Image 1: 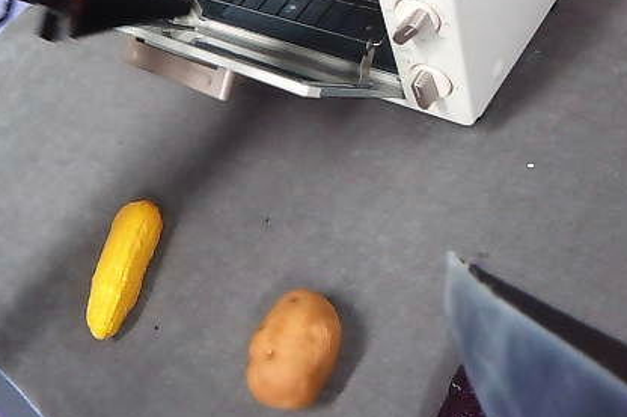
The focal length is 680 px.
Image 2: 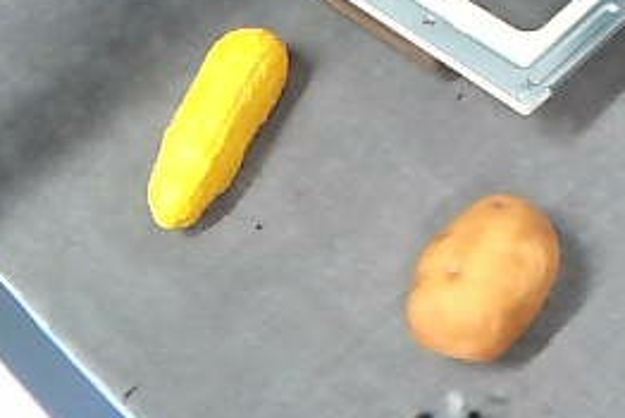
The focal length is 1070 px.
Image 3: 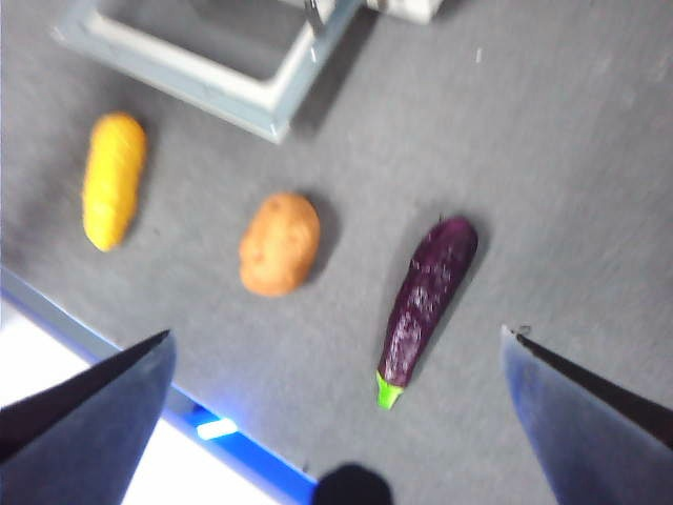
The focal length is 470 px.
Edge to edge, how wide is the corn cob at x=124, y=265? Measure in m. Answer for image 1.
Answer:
0.047m
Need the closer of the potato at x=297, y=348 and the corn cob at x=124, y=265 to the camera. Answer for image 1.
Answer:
the potato
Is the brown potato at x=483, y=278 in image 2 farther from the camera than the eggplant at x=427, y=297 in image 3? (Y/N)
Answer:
Y
